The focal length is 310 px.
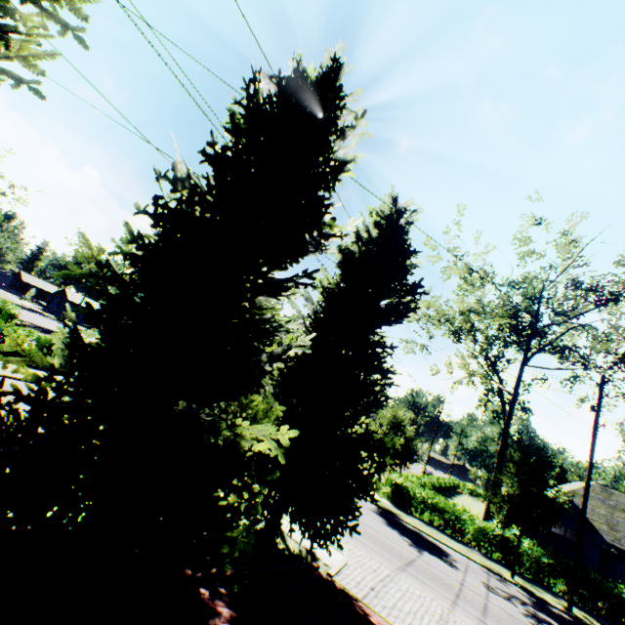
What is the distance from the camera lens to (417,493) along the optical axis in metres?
22.2

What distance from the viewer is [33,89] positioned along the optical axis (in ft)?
11.5

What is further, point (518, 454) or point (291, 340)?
point (518, 454)

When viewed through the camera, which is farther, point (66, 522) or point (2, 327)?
point (2, 327)

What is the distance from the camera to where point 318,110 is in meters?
6.20

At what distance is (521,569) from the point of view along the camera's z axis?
18219 mm

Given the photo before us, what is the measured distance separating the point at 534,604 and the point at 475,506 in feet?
130

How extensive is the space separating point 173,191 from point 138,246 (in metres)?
1.39

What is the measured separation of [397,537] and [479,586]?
362cm

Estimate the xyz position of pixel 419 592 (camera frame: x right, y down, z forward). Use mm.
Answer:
(3518, 9205, 10281)

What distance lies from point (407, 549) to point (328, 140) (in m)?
16.7

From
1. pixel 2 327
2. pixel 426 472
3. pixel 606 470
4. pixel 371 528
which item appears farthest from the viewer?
pixel 606 470

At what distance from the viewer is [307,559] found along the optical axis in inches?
366

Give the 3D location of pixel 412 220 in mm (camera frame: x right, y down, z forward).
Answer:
(3816, -3518, 11914)

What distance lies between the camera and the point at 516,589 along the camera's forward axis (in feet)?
49.8

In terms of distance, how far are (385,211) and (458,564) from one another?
16897 mm

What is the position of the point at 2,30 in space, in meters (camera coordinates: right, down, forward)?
(-3.33, -3.02, 3.35)

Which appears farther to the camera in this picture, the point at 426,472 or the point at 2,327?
the point at 426,472

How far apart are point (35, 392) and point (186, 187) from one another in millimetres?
4098

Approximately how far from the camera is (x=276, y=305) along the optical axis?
21.8 feet

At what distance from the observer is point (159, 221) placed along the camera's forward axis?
5.24m

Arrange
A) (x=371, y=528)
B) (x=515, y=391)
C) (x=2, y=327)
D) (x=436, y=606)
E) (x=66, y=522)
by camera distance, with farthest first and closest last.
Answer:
(x=515, y=391), (x=2, y=327), (x=371, y=528), (x=436, y=606), (x=66, y=522)

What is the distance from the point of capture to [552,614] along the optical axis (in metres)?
13.8
